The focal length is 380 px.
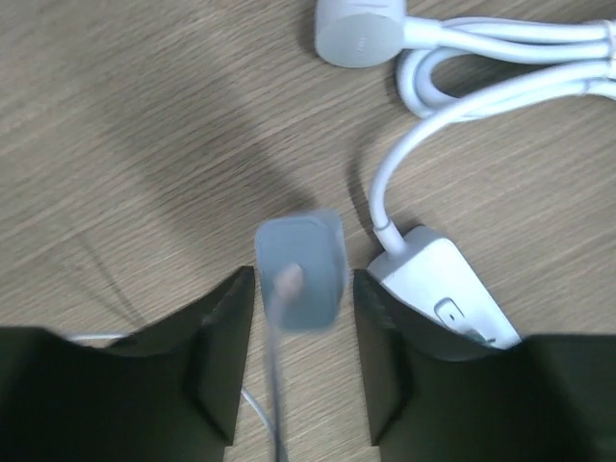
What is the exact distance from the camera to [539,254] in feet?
0.707

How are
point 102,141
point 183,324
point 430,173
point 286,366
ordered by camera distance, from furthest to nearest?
point 286,366
point 430,173
point 102,141
point 183,324

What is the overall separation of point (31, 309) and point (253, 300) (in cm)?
13.5

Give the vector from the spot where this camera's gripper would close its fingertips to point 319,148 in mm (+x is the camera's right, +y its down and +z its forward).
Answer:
(7, -58, 33)

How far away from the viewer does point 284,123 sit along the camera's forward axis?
0.177 metres

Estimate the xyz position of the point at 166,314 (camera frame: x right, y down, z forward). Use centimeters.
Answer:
(-7.5, 4.4, 19.9)

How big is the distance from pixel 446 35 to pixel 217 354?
14.9cm

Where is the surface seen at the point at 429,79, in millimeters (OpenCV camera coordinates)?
(53, -66, 164)

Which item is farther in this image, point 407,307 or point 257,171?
point 257,171

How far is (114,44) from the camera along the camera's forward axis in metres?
0.159

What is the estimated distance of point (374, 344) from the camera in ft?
0.295

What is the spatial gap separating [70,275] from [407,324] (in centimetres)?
17.3

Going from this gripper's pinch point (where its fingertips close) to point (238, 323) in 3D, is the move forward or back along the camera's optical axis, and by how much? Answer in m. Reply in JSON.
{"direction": "back", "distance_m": 0.043}

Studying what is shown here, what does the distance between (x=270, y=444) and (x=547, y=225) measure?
209mm

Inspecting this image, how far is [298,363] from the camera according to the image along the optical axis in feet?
0.714

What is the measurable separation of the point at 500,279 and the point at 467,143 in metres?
0.083

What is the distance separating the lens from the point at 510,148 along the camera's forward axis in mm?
195

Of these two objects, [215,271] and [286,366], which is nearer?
[215,271]

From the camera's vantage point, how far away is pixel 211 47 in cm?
16.4

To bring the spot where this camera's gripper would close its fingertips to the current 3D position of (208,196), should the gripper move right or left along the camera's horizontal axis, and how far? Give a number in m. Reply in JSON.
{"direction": "left", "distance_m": 0.046}

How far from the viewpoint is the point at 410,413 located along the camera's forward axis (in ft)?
0.206

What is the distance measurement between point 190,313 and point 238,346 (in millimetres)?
19

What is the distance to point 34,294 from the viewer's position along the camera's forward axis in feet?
0.614

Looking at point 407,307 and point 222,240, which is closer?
point 407,307

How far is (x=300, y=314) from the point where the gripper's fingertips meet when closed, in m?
0.022

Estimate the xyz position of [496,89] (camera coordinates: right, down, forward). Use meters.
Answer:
(0.075, -0.056, 0.150)

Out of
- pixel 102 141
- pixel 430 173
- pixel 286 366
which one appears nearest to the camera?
pixel 102 141
